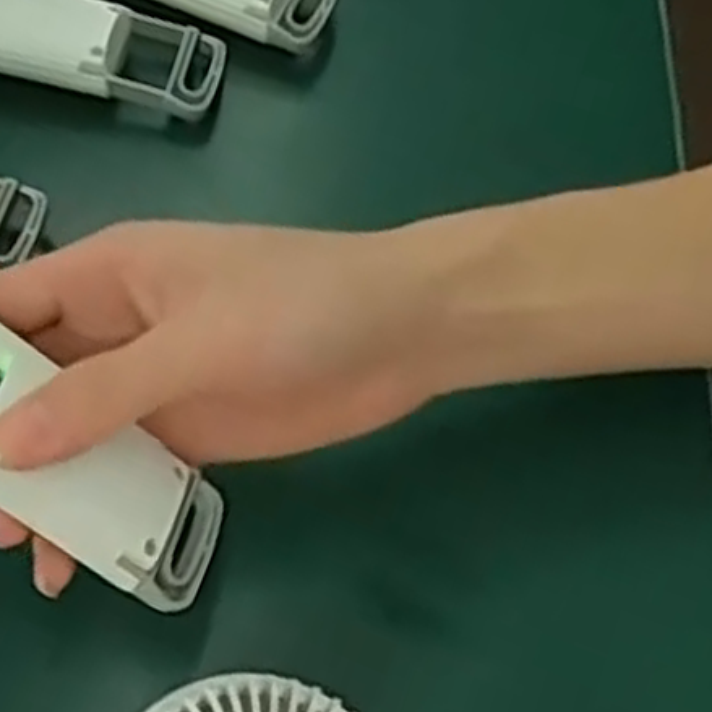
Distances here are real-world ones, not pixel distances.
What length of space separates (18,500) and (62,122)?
20.0cm

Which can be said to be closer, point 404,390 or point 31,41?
point 404,390

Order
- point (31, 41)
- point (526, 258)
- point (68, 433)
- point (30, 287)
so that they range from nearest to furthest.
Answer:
point (68, 433) → point (30, 287) → point (526, 258) → point (31, 41)

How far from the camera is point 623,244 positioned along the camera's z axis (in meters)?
0.356

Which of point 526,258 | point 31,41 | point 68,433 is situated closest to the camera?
point 68,433

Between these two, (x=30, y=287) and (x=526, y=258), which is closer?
(x=30, y=287)

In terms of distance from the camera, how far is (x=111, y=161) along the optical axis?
0.451 m

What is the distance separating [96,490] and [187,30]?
0.214 metres

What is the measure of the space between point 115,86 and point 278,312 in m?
0.181

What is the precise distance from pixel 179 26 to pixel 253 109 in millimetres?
45

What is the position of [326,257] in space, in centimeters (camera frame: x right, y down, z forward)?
(-0.8, -2.8, 31.8)

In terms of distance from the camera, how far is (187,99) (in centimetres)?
43.4

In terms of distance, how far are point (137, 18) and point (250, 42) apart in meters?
0.048

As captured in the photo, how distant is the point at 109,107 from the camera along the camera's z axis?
0.442 m

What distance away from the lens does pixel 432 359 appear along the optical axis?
0.329 meters

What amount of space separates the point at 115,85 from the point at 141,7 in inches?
1.72

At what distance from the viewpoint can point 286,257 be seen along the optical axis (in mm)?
312

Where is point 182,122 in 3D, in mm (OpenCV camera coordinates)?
(-68, -92, 443)

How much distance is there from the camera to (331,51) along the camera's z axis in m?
0.473

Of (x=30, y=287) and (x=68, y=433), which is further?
(x=30, y=287)

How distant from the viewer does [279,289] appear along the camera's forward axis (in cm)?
29.9

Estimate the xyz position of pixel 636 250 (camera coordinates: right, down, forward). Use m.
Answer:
(0.084, -0.032, 0.356)

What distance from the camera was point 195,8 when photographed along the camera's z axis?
0.456m
